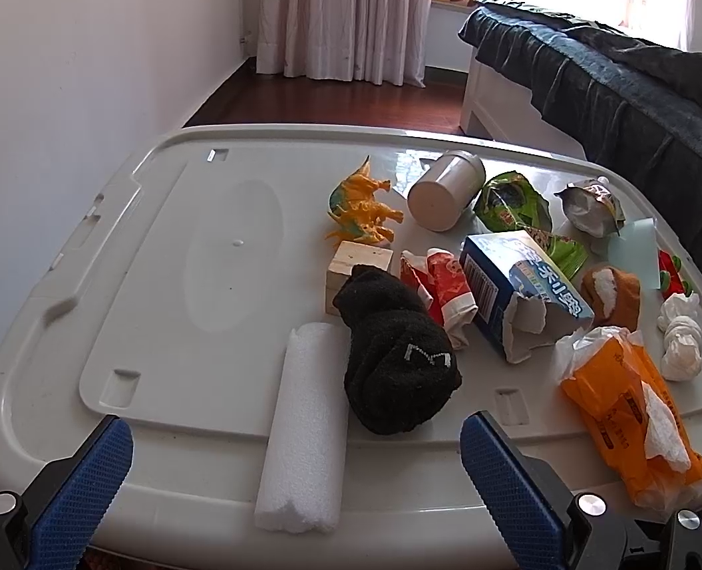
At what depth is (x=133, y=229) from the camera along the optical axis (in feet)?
1.000

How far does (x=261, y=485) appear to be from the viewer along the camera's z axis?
0.521ft

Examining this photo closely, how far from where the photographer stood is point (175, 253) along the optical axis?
0.287 meters

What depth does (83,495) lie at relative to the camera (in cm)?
6.7

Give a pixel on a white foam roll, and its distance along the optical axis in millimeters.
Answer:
(303, 427), 182 millimeters

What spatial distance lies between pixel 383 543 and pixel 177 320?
0.179 meters

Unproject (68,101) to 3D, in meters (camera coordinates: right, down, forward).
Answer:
(-0.489, -0.342, 0.548)

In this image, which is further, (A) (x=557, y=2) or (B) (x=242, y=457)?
(A) (x=557, y=2)

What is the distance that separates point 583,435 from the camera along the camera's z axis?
0.205m

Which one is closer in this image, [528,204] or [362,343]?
[362,343]

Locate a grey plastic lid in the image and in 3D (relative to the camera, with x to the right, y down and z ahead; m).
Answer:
(163, 287), at (-0.128, 0.001, 0.260)

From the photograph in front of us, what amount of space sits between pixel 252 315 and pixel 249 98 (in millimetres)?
1608

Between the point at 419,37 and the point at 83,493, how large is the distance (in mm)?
2063

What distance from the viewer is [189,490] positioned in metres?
0.165

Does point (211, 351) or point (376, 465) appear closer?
point (376, 465)

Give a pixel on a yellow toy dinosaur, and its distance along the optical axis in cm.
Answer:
(362, 205), 30.3 cm

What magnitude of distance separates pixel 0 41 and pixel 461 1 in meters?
1.968

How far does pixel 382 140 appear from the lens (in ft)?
1.499

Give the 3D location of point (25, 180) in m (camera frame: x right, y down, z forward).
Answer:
(-0.499, -0.175, 0.474)

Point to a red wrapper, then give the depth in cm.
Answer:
[441, 287], 24.7 cm

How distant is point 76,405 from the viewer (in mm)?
186

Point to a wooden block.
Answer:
(342,275)

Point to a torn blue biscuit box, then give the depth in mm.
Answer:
(522,294), 217 mm
